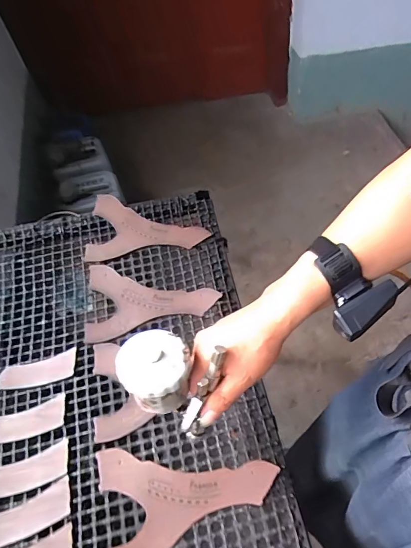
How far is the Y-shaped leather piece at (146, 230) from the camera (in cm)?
72.4
